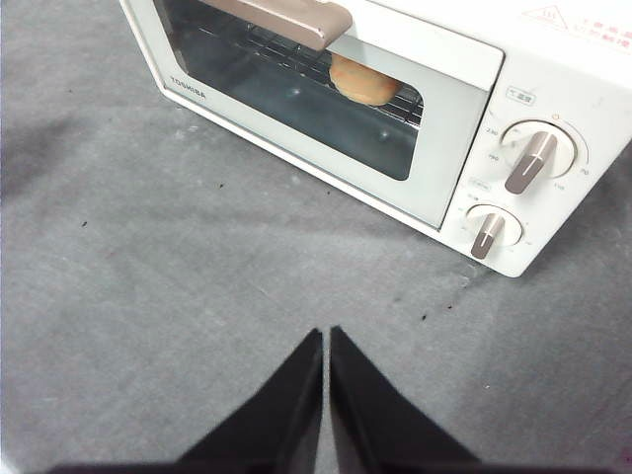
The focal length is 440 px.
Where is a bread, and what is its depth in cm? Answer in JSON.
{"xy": [364, 81], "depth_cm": 31.5}
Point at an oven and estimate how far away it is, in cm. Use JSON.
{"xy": [553, 89], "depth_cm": 20.0}
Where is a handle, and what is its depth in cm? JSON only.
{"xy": [291, 15], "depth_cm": 22.7}
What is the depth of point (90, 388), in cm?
32.5
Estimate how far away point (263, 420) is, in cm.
7.7
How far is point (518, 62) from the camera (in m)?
0.20
